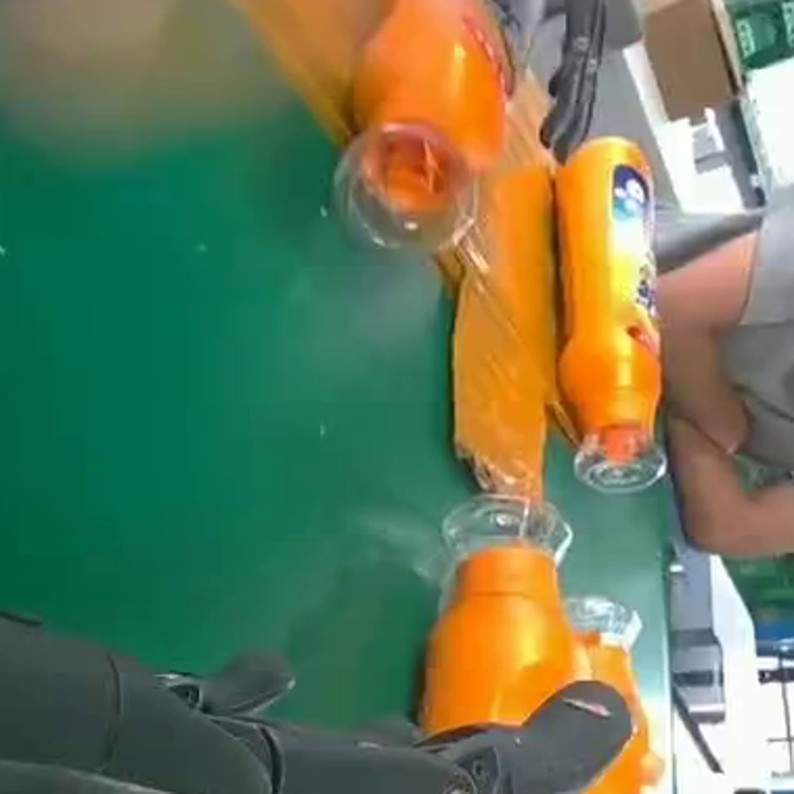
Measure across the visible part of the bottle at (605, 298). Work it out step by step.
True size ≈ 27.5 cm
Edge pixels: (598, 139), (615, 491)
Size in the image = √((615 - 598)² + (491 - 139)²) = 352 px
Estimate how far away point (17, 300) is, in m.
0.242
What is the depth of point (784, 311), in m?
0.852
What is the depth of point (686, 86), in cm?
150.3
